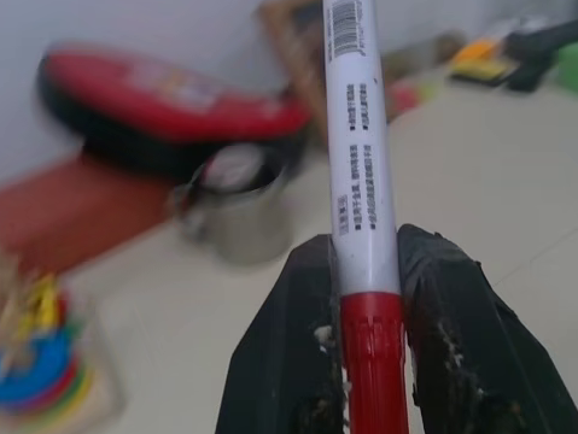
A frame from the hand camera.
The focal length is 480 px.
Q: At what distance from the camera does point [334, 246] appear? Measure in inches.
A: 3.8
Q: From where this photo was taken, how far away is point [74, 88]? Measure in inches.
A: 15.6
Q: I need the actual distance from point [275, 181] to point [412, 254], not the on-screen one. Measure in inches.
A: 11.6
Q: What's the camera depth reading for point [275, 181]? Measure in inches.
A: 15.0
